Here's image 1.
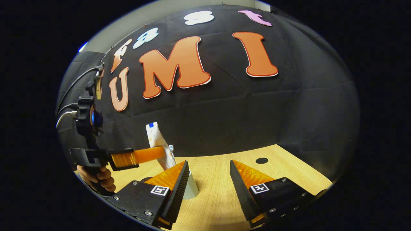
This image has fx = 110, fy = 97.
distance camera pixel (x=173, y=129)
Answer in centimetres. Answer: 52.6
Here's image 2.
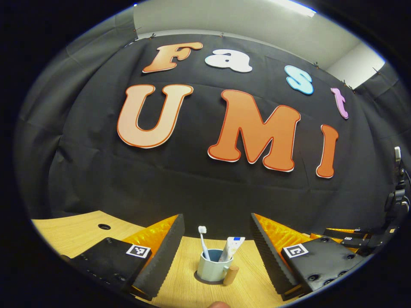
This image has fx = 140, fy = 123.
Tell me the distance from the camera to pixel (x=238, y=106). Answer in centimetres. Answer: 49.2
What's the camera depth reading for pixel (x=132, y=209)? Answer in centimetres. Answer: 47.3
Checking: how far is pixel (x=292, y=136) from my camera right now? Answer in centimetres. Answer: 48.8
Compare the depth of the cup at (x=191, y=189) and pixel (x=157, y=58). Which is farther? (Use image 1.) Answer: pixel (x=157, y=58)
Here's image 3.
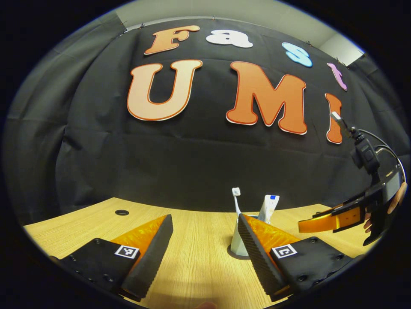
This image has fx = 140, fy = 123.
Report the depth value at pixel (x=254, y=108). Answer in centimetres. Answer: 47.2
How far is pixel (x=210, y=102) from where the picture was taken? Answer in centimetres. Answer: 46.7
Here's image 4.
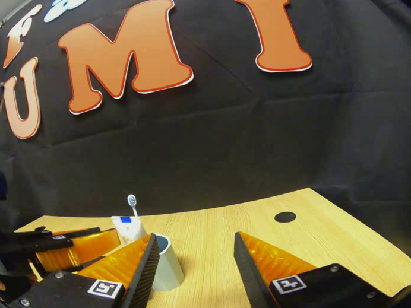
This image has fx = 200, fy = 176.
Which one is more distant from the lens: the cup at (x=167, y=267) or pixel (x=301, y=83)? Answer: pixel (x=301, y=83)
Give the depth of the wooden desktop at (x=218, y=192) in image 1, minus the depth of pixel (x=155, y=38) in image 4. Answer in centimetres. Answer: -15.9
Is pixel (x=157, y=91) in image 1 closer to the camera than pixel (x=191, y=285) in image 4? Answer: Nope
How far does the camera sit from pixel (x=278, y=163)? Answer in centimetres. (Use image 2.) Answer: 48.5
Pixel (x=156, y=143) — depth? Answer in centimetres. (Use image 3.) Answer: 48.8
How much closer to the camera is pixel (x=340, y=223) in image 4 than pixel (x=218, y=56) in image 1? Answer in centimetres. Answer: 5.4
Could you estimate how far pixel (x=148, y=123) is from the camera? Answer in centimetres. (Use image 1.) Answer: 54.3
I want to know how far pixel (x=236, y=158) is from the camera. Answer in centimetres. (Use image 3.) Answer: 50.5
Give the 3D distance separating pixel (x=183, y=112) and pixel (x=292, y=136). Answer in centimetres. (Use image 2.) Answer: 45.8
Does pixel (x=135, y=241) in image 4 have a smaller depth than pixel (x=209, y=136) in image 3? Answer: Yep
